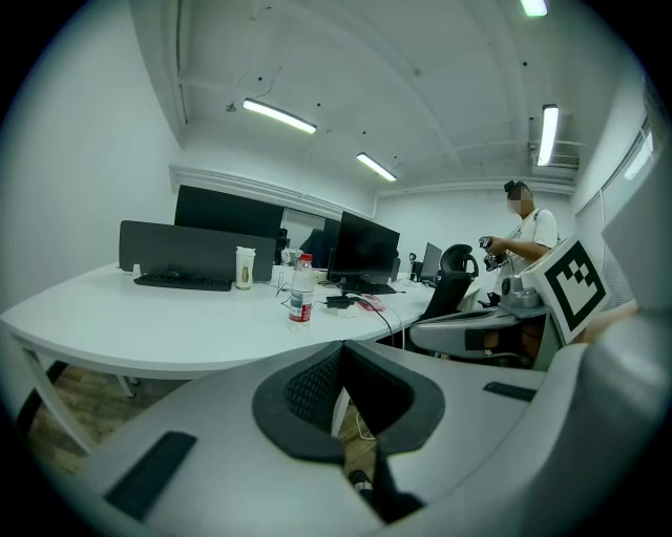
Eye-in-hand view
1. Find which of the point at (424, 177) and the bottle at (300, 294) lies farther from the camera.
the point at (424, 177)
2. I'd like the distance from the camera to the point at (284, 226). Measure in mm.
3820 mm
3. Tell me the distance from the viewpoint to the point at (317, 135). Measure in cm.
286 cm
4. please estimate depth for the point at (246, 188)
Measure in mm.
2739 mm
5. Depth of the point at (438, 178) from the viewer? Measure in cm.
338 cm
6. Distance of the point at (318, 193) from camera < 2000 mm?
no
